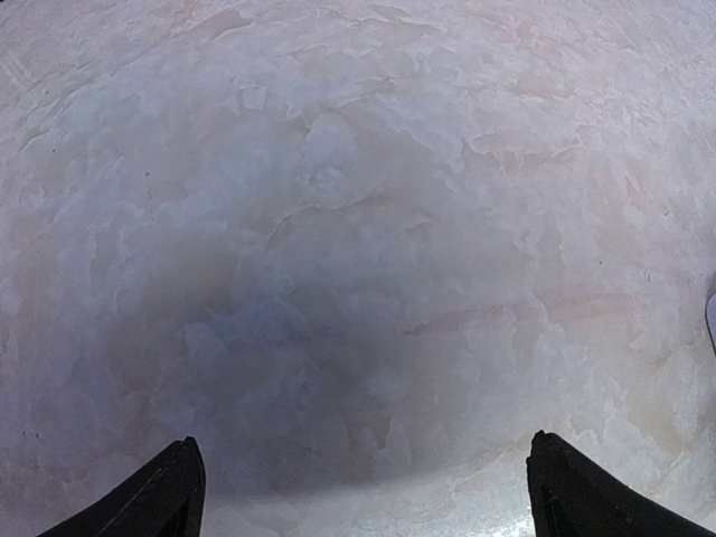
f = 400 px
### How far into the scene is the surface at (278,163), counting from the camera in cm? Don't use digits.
nineteen centimetres

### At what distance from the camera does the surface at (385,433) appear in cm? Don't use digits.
sixteen centimetres

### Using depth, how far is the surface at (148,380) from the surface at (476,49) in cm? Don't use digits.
twenty-six centimetres

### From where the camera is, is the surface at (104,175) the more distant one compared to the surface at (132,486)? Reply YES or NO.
YES

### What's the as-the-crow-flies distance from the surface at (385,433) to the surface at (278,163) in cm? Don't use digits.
thirteen centimetres

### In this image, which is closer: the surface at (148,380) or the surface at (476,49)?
the surface at (148,380)

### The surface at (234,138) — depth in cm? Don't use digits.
nineteen centimetres

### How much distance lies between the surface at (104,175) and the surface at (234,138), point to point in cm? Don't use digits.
eight centimetres

